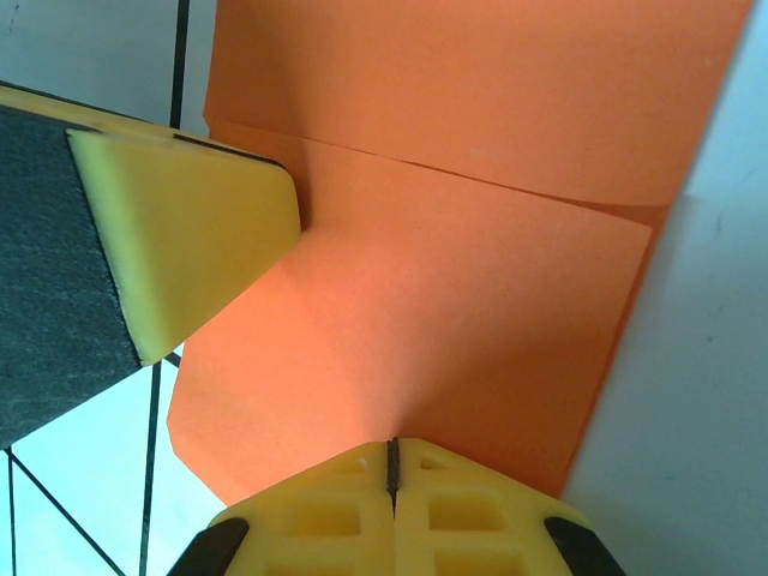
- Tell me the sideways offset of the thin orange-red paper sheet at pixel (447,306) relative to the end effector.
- Maybe 0.9 cm to the right.
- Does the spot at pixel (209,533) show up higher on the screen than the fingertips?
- No.
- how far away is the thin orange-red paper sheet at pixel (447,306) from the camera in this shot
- Its depth is about 8.5 cm.
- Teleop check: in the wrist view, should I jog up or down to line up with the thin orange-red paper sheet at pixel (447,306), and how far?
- Move 3.2 cm up.
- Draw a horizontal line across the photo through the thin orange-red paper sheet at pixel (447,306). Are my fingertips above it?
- No.
